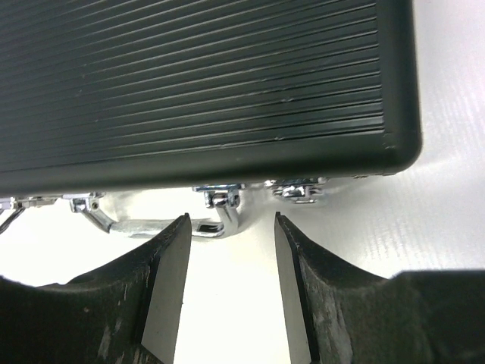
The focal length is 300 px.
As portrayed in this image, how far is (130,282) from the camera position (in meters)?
0.07

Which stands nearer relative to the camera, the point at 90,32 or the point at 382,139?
the point at 382,139

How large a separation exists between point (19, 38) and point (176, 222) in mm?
144

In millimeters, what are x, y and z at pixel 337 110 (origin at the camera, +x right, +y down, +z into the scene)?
(36, -28, 115)

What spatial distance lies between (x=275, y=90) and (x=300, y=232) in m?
0.06

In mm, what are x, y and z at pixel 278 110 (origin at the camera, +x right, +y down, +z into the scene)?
(14, -30, 122)

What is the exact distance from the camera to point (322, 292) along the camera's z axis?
6.2 centimetres

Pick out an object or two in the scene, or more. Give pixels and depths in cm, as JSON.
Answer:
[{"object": "silver latch", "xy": [300, 190], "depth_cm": 14.5}]

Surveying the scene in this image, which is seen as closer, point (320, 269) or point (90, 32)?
point (320, 269)

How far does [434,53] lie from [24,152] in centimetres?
23.5

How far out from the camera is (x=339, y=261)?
3.51 inches

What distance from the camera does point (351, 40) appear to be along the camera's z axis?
0.11 meters

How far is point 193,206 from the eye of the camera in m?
0.20

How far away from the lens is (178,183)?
0.14m

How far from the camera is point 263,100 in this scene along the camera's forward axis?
125 mm

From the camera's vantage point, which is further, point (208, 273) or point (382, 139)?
point (208, 273)

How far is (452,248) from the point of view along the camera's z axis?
157 mm

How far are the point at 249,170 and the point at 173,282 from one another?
54 millimetres
